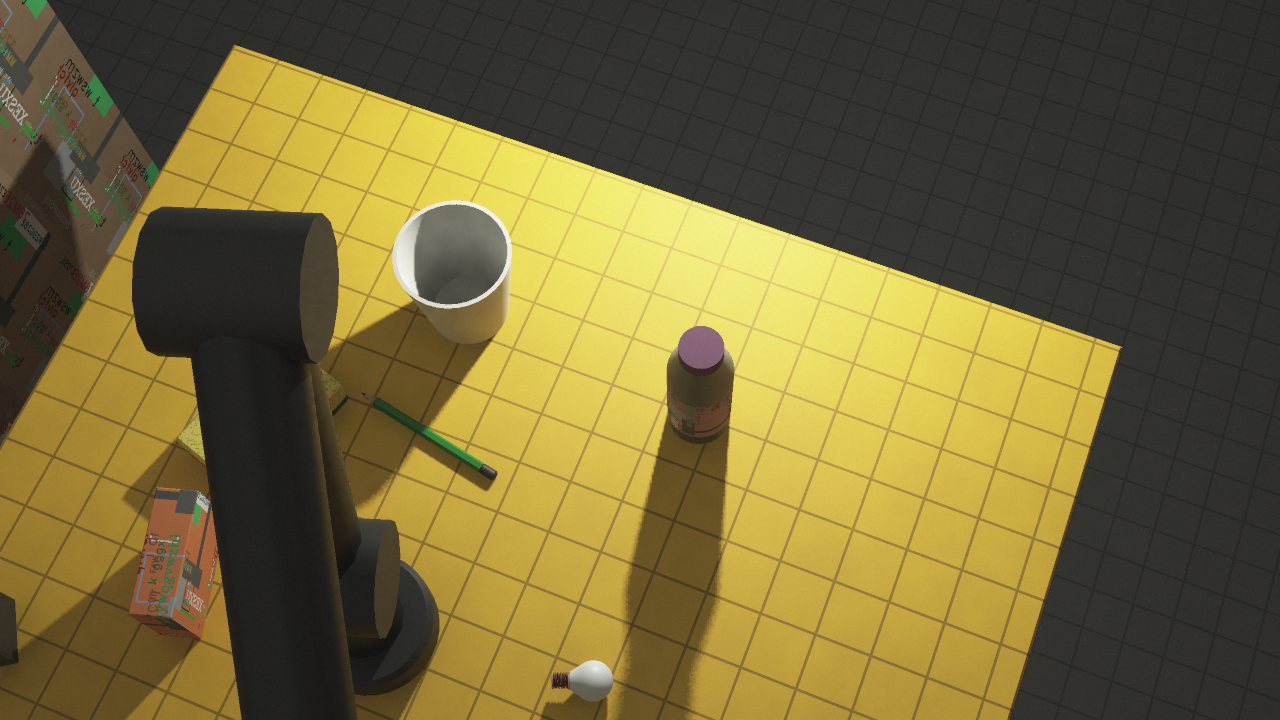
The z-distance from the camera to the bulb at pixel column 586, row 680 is 98.2 cm.
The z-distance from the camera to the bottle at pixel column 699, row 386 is 97.6 cm.
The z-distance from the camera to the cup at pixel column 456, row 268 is 110.9 cm.
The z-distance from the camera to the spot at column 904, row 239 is 187.1 cm.
